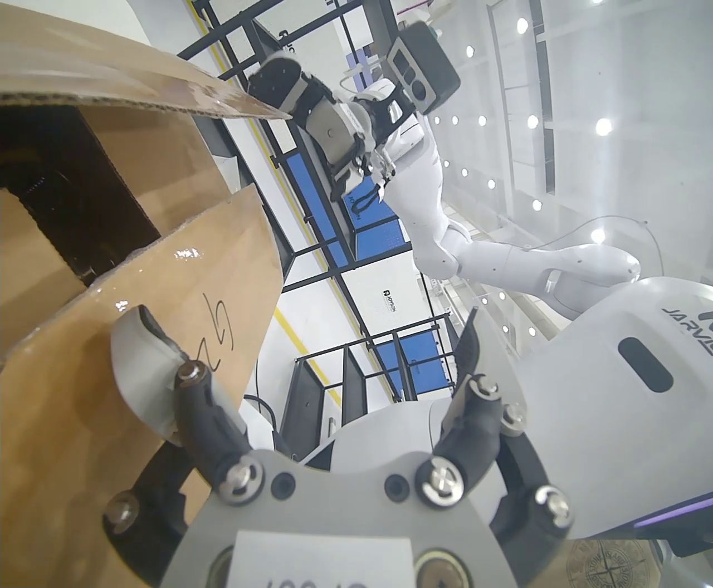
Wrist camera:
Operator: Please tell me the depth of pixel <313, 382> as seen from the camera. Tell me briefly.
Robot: 6.3 feet.
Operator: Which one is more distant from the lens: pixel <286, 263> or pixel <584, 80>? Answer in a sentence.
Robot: Pixel <584, 80> is further.
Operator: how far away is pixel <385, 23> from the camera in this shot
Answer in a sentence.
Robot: It's about 2.0 feet away.
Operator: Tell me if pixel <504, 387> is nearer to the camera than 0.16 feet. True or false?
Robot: False.
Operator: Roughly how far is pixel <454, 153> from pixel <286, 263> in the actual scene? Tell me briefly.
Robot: 19.8 feet
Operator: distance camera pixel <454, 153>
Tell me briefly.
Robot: 18.8 feet from the camera.
